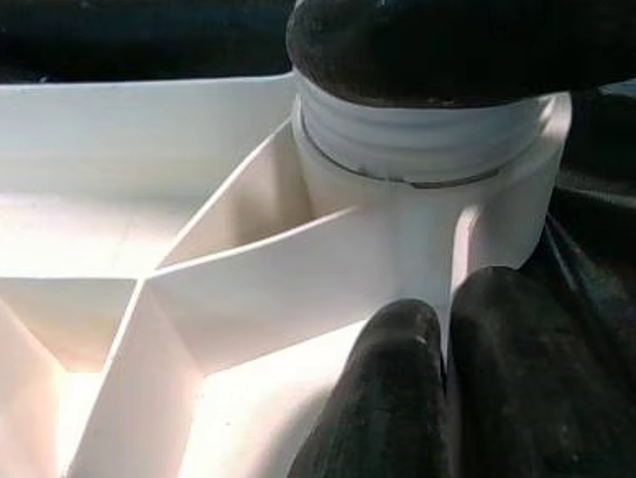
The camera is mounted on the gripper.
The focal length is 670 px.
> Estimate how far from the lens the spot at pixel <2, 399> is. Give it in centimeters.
12.1
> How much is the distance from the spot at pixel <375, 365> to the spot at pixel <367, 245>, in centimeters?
5.5
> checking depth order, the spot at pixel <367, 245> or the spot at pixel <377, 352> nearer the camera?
spot at pixel <377, 352>
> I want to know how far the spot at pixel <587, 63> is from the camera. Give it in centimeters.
7.7
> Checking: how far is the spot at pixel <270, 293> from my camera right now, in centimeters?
12.9
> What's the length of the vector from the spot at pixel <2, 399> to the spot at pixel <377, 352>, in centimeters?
7.8
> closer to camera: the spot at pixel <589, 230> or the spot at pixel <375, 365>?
spot at pixel <375, 365>
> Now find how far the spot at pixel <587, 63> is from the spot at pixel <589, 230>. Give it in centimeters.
5.7
